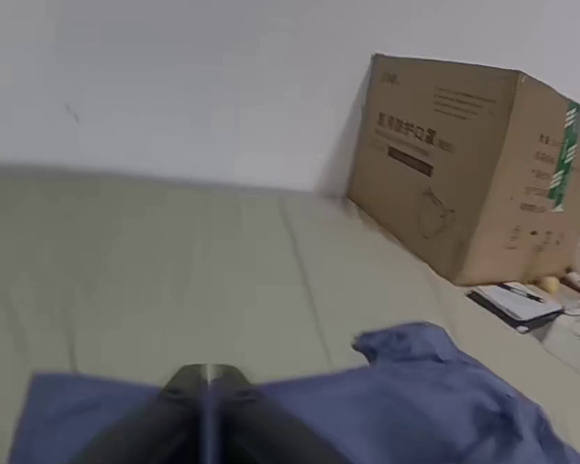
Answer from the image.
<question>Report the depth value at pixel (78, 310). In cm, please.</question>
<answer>I'd estimate 49.4 centimetres.</answer>
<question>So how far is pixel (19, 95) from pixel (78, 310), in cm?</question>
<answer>~79.4 centimetres</answer>
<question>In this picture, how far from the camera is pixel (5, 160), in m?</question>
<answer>Maybe 0.945 metres.</answer>
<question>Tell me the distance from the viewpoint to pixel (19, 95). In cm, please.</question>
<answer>Approximately 88.8 centimetres.</answer>
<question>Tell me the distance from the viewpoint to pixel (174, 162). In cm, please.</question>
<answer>About 114.5 centimetres.</answer>
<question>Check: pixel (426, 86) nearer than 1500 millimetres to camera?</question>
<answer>yes</answer>
